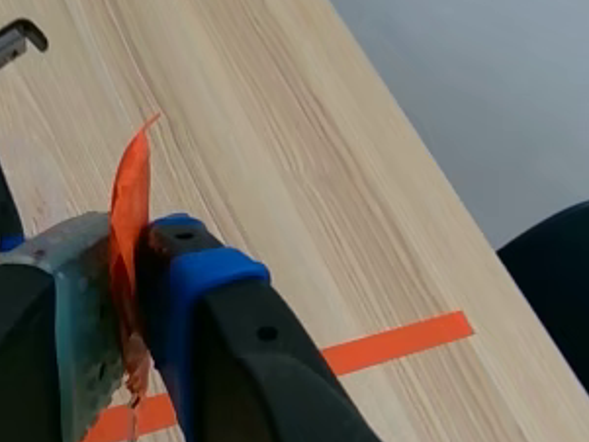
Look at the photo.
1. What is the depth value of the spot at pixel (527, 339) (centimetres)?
Approx. 57.2 centimetres
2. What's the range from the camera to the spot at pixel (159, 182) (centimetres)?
Approx. 52.3 centimetres
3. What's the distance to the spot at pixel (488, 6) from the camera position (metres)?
Approx. 0.995 metres
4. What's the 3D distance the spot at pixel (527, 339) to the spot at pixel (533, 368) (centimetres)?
Approx. 2.3 centimetres
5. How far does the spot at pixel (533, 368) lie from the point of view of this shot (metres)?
Approx. 0.559 metres
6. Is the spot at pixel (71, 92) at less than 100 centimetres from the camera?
Yep
